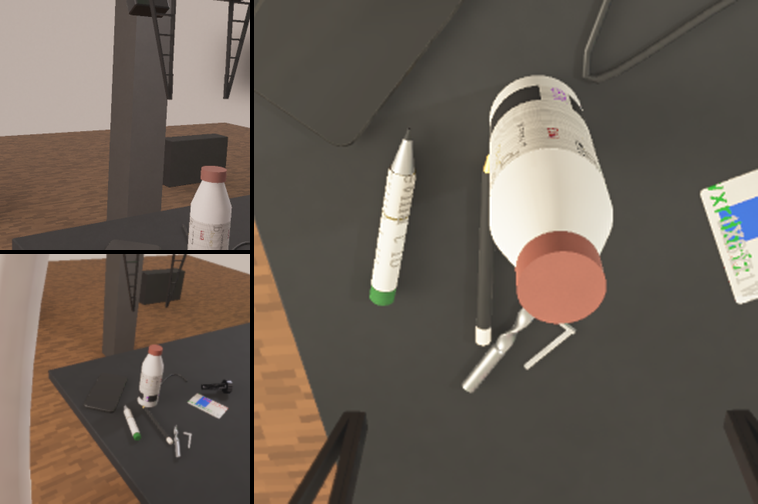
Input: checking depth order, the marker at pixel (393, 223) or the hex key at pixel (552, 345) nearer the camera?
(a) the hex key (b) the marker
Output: (b) the marker
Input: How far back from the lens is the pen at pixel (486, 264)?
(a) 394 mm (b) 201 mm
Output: (a) 394 mm
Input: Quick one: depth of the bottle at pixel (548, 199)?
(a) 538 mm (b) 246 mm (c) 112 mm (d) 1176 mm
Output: (b) 246 mm
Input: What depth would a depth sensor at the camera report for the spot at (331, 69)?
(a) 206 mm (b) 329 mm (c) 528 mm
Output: (b) 329 mm
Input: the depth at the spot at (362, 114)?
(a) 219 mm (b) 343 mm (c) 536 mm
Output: (b) 343 mm
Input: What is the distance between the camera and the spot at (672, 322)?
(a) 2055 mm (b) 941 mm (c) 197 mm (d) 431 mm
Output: (d) 431 mm
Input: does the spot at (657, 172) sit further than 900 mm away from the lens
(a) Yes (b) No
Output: (b) No
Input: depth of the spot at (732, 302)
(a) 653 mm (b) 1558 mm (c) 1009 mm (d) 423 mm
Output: (d) 423 mm
